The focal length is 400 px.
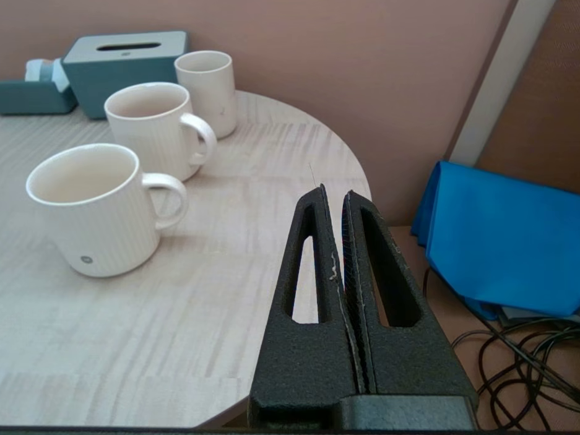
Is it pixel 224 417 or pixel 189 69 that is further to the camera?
pixel 189 69

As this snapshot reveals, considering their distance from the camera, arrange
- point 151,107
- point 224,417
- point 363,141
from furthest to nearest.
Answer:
1. point 363,141
2. point 151,107
3. point 224,417

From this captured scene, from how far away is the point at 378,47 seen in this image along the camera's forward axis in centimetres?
65.4

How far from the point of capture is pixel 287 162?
505 mm

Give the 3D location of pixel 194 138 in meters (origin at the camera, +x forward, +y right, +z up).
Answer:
(0.460, -0.108, 0.090)

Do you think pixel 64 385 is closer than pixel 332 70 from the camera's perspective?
Yes

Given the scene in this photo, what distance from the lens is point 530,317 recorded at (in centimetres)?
62.9

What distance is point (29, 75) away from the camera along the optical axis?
0.596 meters

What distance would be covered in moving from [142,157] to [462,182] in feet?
1.703

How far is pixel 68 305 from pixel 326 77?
0.537m

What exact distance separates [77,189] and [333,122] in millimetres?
499

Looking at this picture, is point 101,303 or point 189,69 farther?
point 189,69

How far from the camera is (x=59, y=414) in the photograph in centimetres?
28.2

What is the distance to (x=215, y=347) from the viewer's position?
0.320 m

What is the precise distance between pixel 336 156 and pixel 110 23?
1.430 feet

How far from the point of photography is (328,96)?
724 millimetres

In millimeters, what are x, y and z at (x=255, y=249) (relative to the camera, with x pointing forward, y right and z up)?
(402, -34, -32)

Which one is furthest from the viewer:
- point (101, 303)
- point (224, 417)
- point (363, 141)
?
point (363, 141)

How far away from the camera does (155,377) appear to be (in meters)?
0.301

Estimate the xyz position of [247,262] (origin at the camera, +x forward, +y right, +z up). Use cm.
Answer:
(39.0, -4.1, -4.4)

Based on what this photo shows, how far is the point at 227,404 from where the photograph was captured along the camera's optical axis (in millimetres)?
283

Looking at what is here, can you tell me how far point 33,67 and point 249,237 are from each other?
1.479ft

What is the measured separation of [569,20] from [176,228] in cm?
59.3
